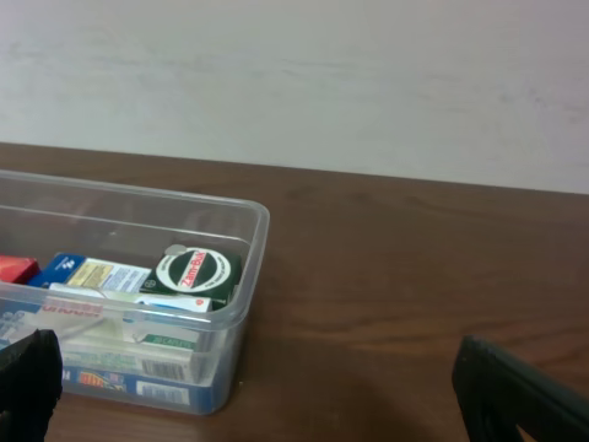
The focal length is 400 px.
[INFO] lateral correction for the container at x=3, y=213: left
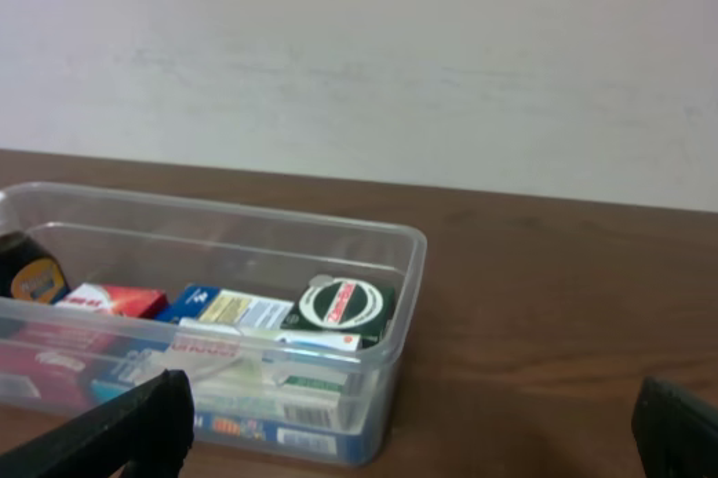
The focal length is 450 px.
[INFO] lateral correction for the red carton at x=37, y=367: left
